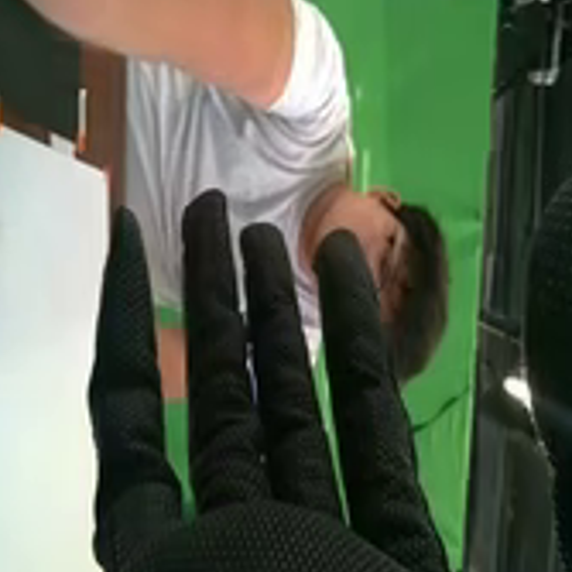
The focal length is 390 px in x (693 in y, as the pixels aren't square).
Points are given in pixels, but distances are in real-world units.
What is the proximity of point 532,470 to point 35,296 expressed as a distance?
2840 millimetres

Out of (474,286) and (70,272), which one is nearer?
(70,272)

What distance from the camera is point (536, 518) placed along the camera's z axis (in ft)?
7.762

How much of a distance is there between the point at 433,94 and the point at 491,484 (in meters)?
1.970

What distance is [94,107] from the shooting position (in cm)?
39.8

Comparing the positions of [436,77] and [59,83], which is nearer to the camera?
[59,83]

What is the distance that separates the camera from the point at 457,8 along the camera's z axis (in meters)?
1.482

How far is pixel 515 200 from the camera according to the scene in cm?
288.6

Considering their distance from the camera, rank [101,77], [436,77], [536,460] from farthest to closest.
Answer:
1. [536,460]
2. [436,77]
3. [101,77]

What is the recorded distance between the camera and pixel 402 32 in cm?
146.7

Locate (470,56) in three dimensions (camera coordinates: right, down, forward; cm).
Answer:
(69.5, -48.6, 149.2)

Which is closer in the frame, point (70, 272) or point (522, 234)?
point (70, 272)

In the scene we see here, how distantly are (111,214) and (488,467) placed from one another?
298.5 centimetres

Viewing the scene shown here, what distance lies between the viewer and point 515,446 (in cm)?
259.2

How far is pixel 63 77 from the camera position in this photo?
336mm

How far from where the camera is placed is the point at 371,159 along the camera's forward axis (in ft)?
4.817

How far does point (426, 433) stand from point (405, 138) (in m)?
0.652

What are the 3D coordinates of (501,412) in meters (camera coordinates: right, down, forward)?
(1.518, 0.504, 2.746)

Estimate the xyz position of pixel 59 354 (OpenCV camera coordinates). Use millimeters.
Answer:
(-198, 34, 330)

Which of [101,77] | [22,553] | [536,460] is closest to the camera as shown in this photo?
[22,553]

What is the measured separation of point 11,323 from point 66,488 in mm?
116

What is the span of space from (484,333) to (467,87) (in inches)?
73.82

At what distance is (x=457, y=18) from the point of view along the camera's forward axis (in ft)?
4.866
